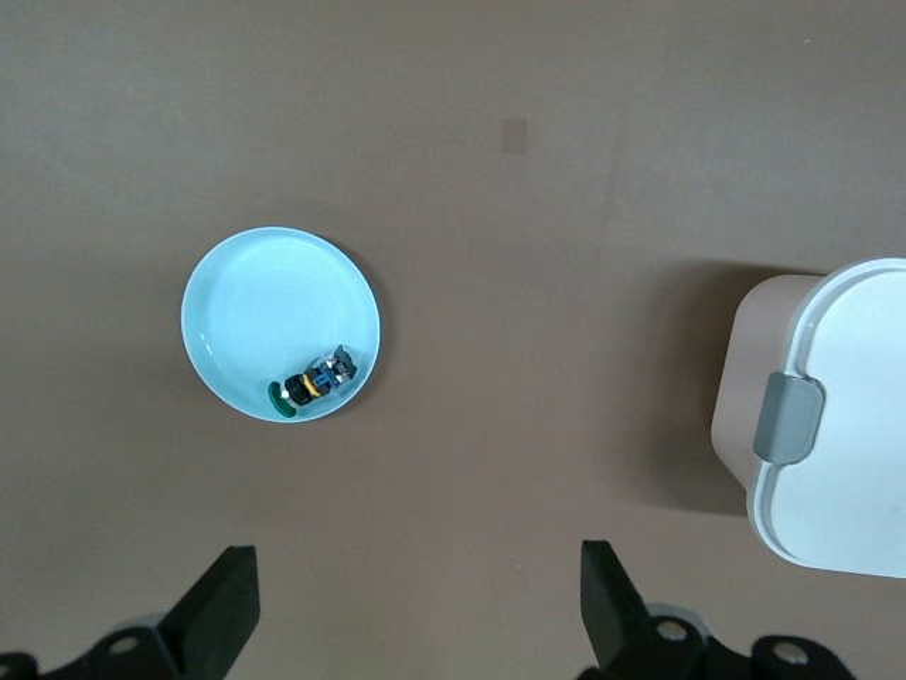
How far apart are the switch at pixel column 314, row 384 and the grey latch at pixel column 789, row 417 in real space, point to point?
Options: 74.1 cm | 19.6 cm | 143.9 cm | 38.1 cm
38.1 cm

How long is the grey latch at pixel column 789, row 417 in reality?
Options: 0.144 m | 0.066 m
0.066 m

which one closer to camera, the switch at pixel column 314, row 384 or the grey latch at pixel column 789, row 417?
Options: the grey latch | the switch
the grey latch

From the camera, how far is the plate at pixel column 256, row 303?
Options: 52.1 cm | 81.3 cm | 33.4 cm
52.1 cm

